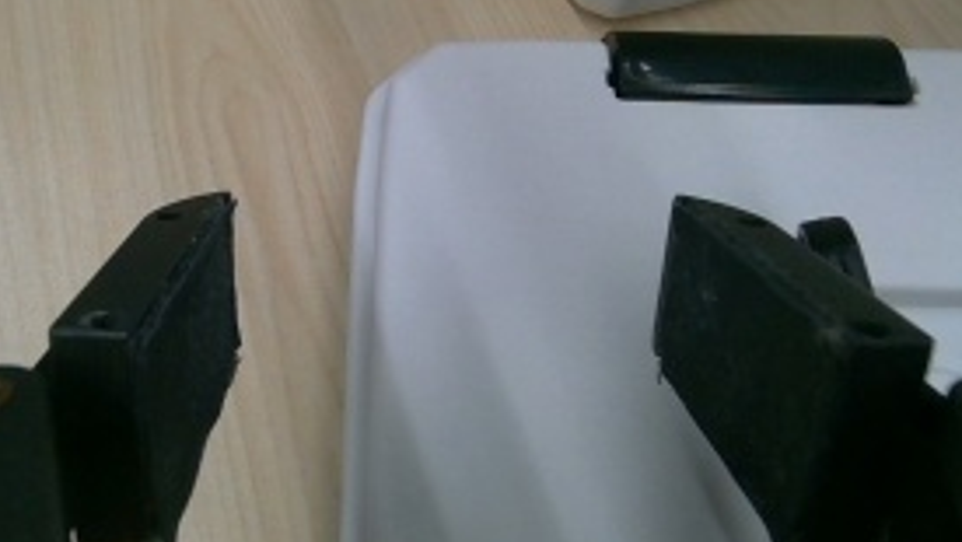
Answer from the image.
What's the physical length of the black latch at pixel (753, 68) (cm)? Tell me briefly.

6.7 cm.

